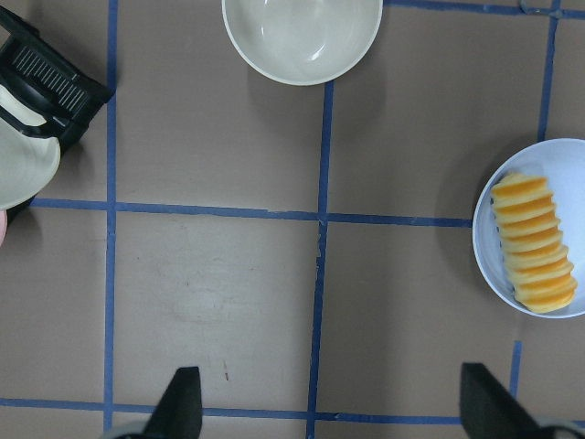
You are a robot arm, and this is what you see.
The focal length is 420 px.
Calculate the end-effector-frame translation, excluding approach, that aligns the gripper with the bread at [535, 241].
right by 24 cm, then up by 0 cm
